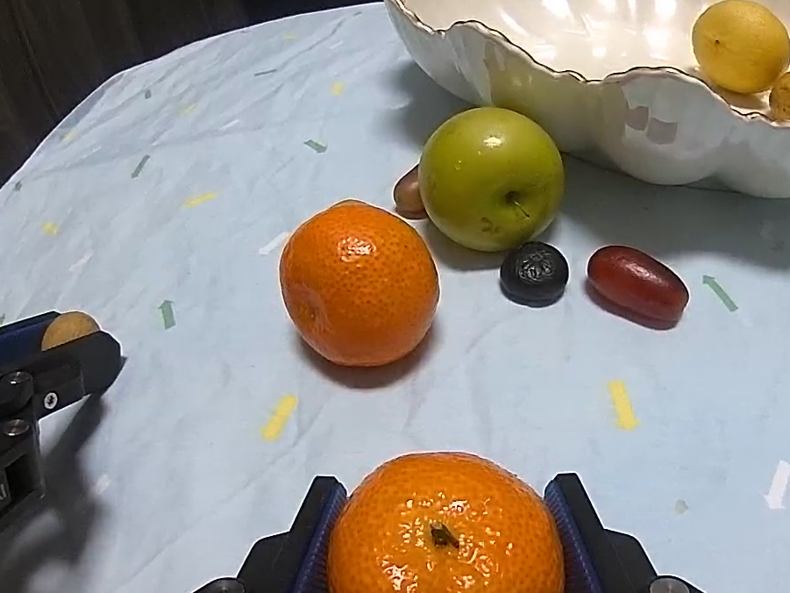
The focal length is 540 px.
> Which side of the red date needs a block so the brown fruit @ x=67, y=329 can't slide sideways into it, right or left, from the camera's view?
Left
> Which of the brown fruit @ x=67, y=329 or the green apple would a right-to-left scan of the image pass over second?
The brown fruit
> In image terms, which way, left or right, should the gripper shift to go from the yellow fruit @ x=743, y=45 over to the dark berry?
Left
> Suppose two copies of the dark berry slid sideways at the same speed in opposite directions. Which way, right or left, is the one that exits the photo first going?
Right
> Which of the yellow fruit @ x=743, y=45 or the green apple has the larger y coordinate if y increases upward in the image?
The yellow fruit
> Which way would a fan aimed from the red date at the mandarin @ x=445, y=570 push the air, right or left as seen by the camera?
Left
